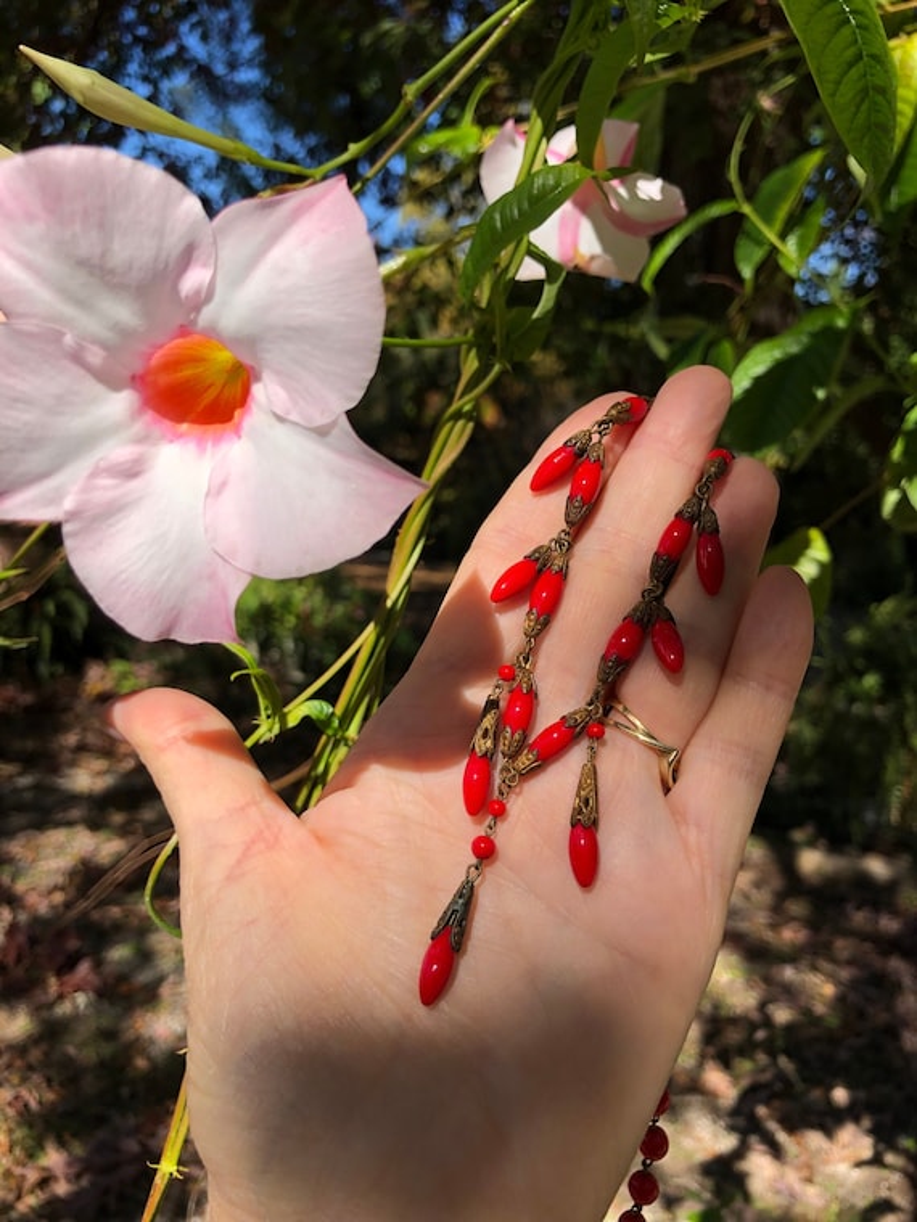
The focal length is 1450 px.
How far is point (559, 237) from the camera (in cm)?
28.0
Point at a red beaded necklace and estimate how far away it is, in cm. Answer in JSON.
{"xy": [594, 711], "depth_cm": 29.9}
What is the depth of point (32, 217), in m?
0.193
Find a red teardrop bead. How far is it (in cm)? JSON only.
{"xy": [436, 967], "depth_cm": 27.4}
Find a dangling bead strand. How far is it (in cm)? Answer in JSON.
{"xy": [522, 685], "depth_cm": 29.4}
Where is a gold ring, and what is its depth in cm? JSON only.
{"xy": [650, 742], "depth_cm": 30.4}
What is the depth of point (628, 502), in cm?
30.9
